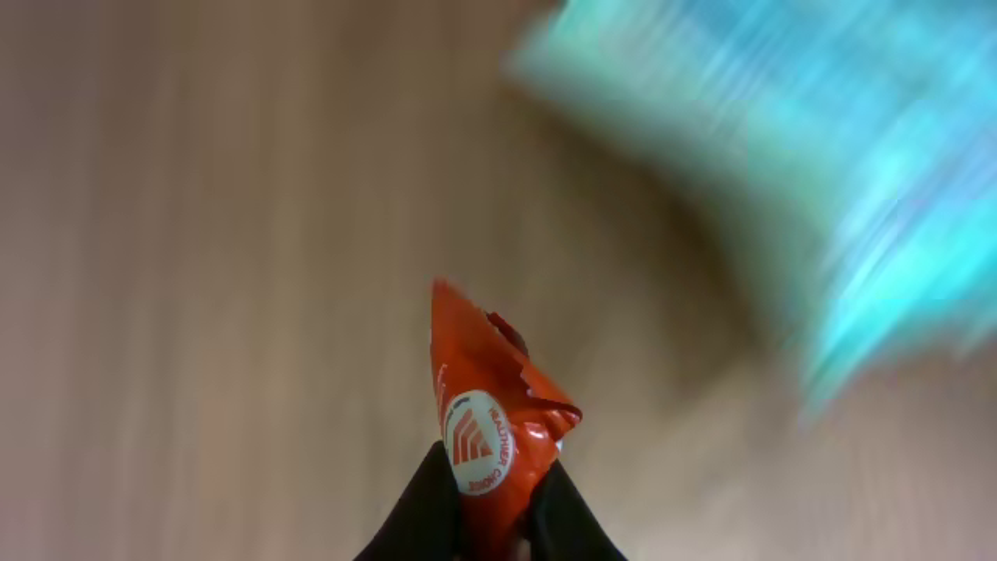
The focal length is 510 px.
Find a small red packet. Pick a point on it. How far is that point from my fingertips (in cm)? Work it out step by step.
Where the fingertips would meet: at (492, 464), depth ≈ 9.5 cm
Small red packet: at (510, 415), depth ≈ 7.8 cm
Forward = object depth - fingertip depth = 7.8 - 9.5 = -1.7 cm
Right of the fingertips ≈ 0.3 cm
Down from the fingertips ≈ -1.4 cm
Total distance = √(forward² + right² + down²) = √((-1.7)² + 0.3² + (-1.4)²) = 2.2 cm
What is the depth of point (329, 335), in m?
0.176
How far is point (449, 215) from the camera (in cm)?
16.7
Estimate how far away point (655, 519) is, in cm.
13.5
